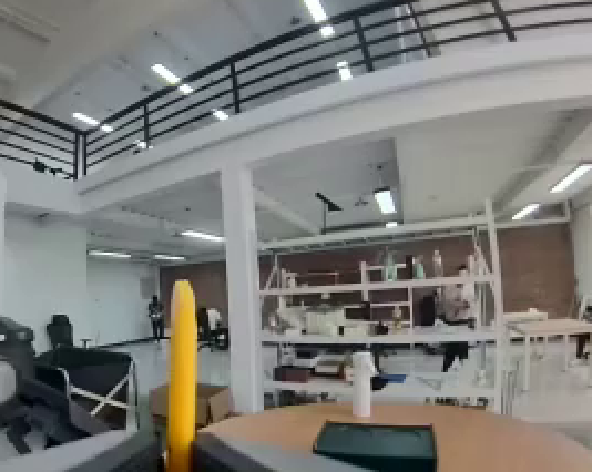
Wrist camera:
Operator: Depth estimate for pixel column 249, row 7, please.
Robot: That's 502.2 centimetres.
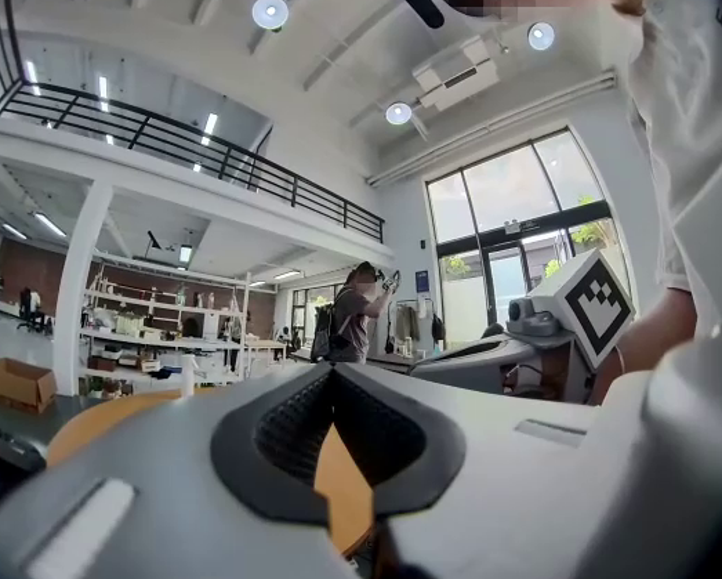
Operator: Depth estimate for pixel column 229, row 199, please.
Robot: That's 227.8 centimetres.
